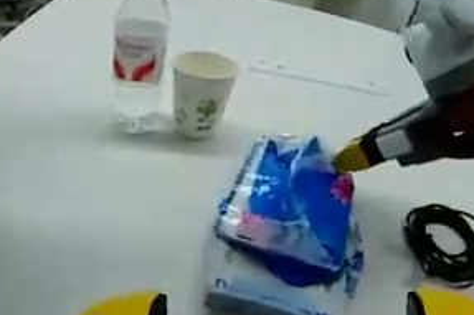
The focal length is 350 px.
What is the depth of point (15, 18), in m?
1.866
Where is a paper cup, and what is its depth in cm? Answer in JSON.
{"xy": [195, 79], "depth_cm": 32.3}
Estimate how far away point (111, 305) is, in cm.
9.1
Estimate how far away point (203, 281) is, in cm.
23.8
